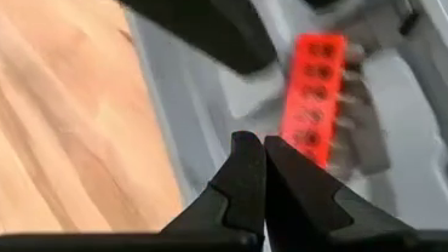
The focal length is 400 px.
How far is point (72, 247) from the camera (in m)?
0.034
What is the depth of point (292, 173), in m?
0.079
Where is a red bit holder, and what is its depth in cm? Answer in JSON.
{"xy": [319, 53], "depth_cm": 13.1}
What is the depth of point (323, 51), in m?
0.130
